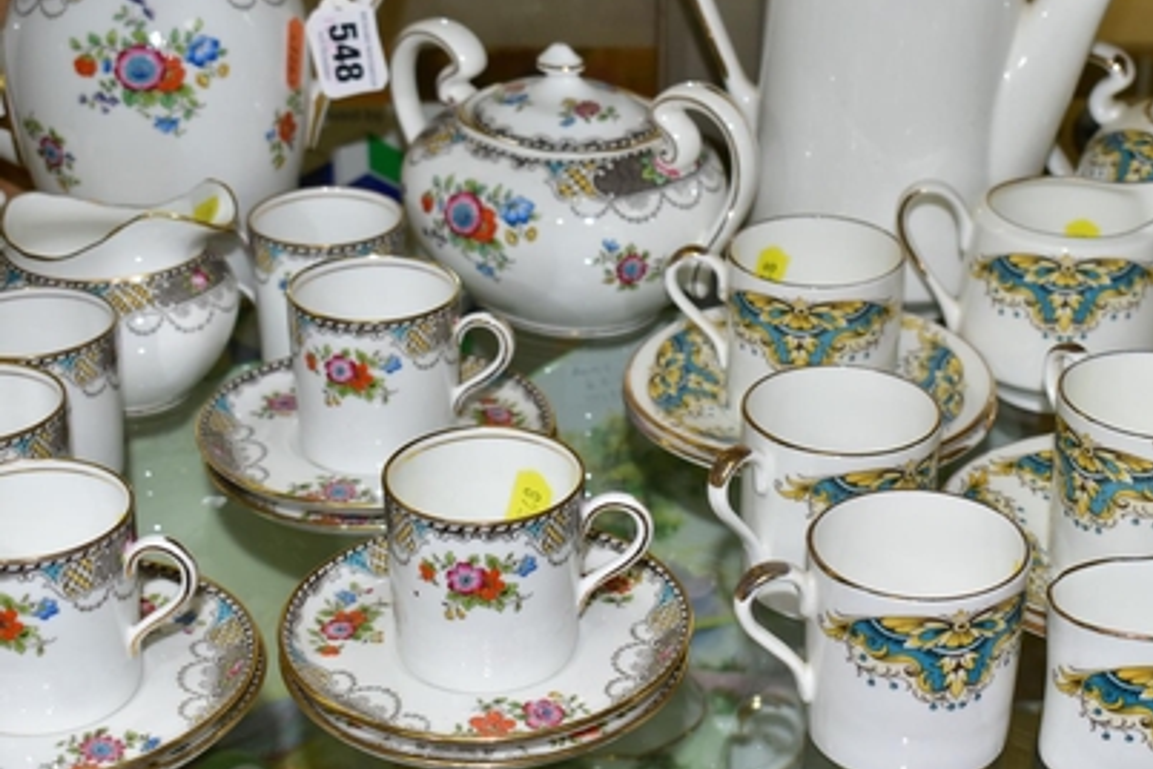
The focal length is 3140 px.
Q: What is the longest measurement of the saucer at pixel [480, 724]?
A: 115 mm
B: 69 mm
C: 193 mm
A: A
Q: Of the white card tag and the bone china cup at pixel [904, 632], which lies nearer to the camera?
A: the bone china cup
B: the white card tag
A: A
